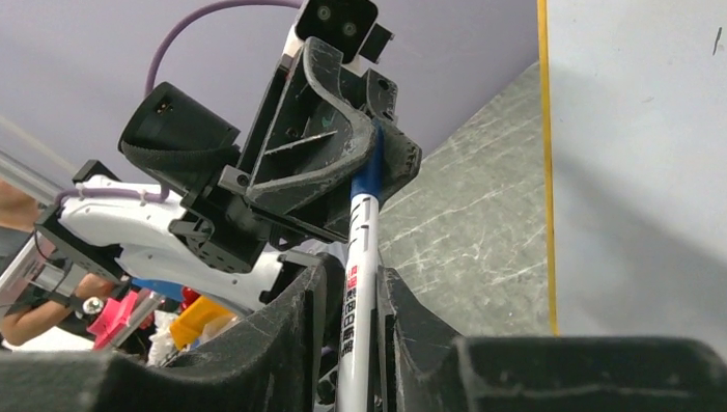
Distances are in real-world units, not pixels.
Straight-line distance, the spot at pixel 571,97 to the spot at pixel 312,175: eighteen centimetres.
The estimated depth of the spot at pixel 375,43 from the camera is twenty-nine centimetres.
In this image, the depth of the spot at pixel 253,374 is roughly seven centimetres.
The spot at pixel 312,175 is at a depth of eighteen centimetres.
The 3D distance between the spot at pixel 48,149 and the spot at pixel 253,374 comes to seventy-six centimetres.
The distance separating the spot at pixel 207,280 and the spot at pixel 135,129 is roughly twenty-four centimetres.
